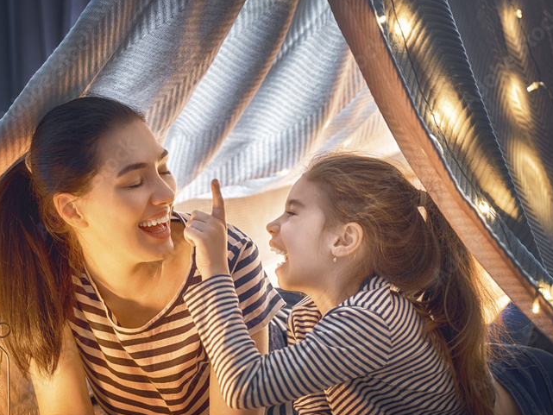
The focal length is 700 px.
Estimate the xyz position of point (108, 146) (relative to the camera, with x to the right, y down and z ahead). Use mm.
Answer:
(-280, -102, 1173)

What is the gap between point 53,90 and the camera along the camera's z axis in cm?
122

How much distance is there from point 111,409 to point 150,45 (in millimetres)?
700

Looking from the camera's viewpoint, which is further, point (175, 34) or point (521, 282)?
point (175, 34)

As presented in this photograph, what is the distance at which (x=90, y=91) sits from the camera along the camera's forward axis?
1295mm

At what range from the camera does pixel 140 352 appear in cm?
124

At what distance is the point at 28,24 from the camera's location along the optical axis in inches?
113

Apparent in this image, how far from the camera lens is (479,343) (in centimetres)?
119

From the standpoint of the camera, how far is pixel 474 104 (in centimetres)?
110

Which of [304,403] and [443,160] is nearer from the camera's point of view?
[443,160]

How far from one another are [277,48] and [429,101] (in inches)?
23.7

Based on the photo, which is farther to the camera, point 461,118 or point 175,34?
point 175,34

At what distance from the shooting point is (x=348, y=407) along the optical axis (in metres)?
1.17

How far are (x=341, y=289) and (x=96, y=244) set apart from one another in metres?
0.43

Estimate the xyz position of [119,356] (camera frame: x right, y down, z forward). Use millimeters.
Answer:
(-285, 271, 1271)

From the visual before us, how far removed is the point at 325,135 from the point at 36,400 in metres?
1.06

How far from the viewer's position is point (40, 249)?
127 centimetres

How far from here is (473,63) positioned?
1.49 m

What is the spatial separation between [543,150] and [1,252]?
1167mm

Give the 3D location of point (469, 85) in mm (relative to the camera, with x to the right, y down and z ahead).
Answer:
(303, -191, 1108)

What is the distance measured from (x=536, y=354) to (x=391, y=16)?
0.78 m
